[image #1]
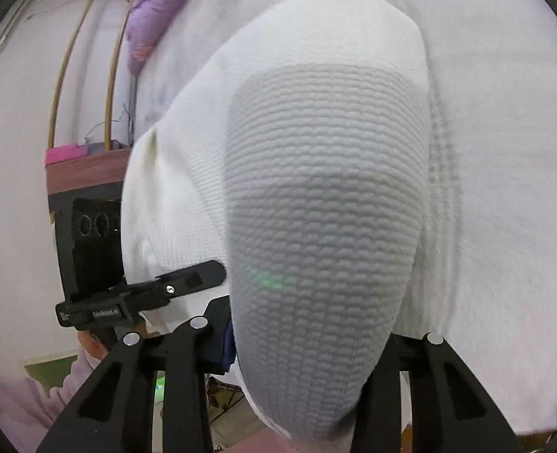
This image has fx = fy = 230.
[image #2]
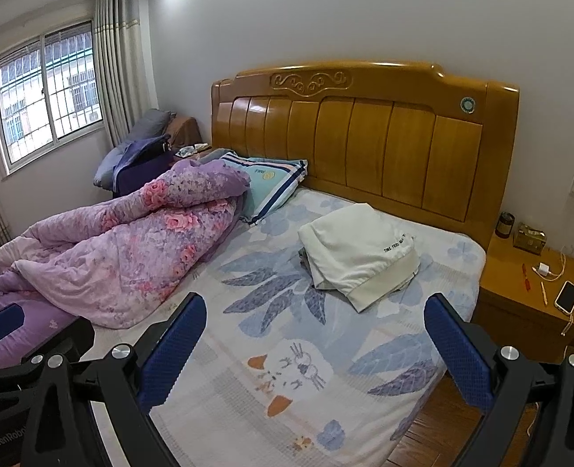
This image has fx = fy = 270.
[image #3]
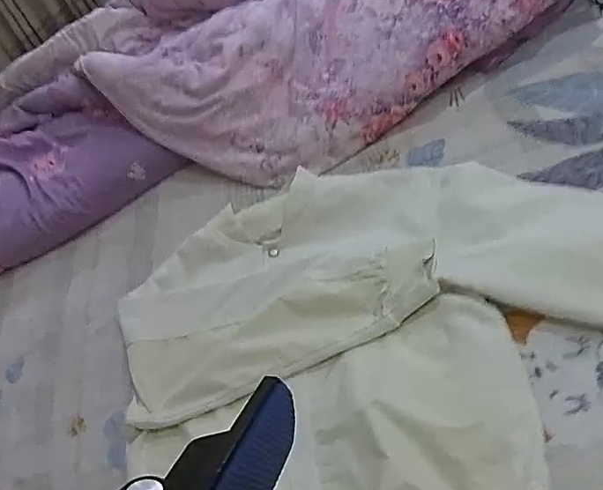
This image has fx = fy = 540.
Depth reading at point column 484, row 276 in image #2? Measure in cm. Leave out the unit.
71.3
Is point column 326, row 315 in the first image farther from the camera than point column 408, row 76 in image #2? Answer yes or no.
no
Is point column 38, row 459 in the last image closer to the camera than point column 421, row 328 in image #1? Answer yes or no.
no
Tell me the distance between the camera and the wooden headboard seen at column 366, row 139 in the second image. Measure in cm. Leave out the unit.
98.8
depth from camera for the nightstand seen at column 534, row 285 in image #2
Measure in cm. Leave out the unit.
61.6
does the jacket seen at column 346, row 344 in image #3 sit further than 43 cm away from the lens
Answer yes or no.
yes
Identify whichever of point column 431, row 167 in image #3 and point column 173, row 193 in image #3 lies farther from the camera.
point column 173, row 193 in image #3
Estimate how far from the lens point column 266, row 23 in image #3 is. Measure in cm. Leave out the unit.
93.1
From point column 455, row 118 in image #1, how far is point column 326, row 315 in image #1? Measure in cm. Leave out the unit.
17.5
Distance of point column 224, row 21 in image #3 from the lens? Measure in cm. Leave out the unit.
100.0
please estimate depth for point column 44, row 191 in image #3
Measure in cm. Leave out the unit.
108.8
